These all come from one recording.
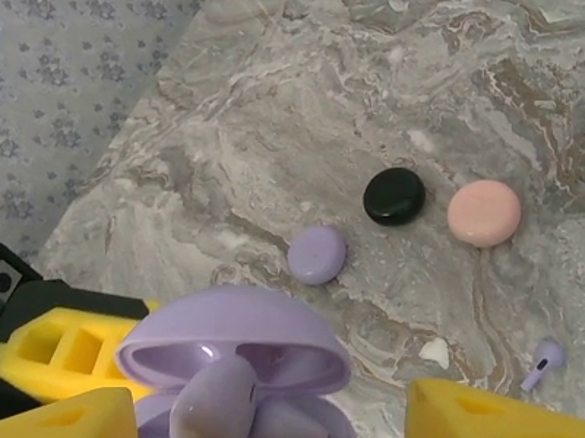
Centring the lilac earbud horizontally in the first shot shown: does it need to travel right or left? left
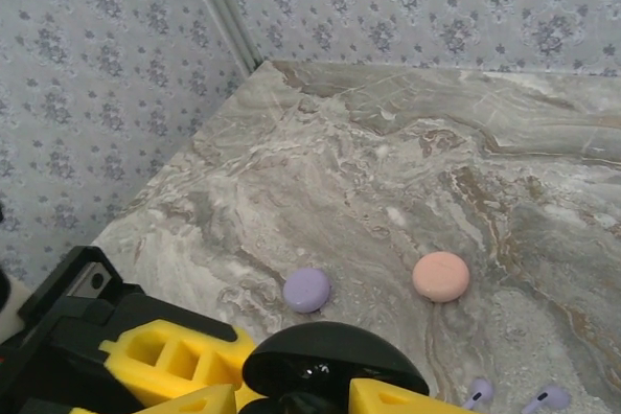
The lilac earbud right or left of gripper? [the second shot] right
